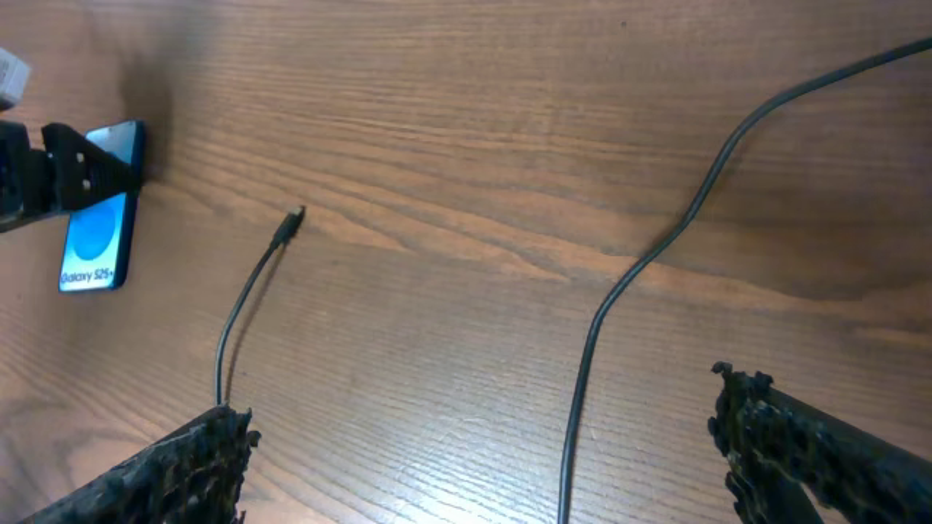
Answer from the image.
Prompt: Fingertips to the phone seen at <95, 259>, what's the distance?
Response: The gap is 441 millimeters.

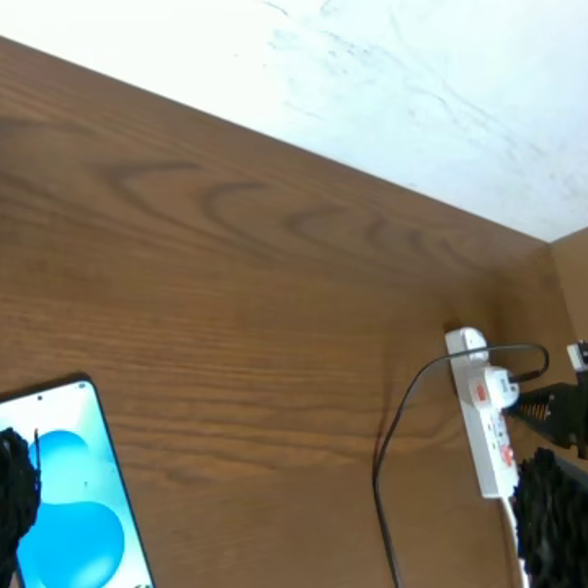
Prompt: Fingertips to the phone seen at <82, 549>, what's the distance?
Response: The gap is 292 millimeters.

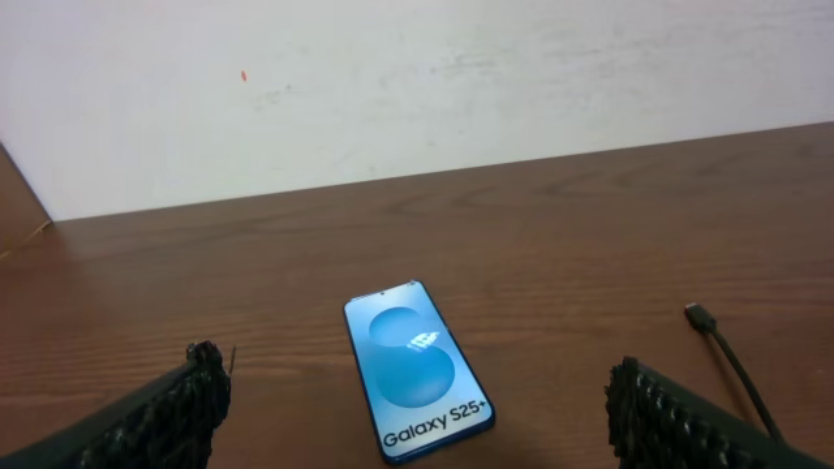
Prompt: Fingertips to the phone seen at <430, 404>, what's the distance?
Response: The gap is 193 millimeters.

